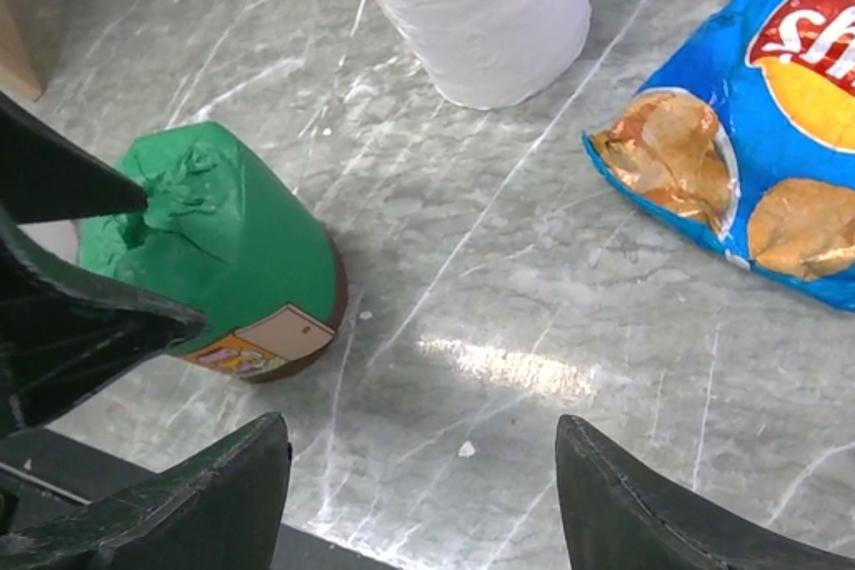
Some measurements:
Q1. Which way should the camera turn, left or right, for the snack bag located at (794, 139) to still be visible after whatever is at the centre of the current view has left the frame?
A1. Right.

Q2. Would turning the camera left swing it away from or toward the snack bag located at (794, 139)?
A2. Away from.

